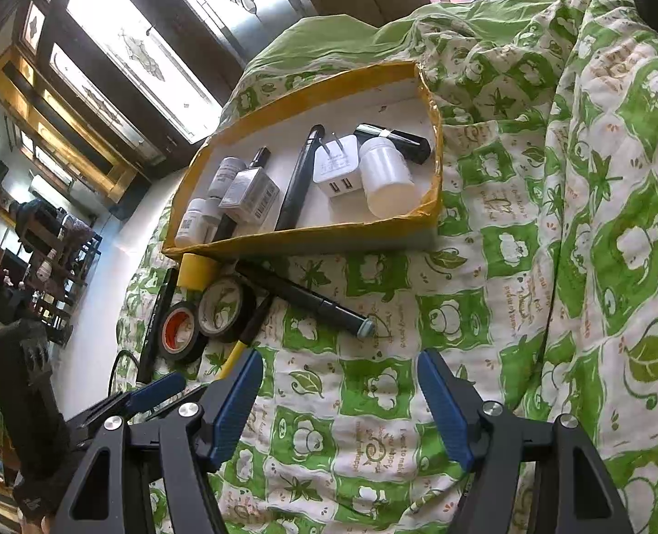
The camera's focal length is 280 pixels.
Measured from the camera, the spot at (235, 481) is 0.15 m away.
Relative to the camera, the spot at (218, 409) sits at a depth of 0.07 m.
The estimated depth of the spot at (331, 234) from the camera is 0.18 m.
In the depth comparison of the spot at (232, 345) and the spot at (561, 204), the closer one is the spot at (561, 204).
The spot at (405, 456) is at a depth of 0.12 m.
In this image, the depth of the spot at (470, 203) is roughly 0.18 m.
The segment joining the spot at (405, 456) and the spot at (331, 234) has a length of 0.14 m.
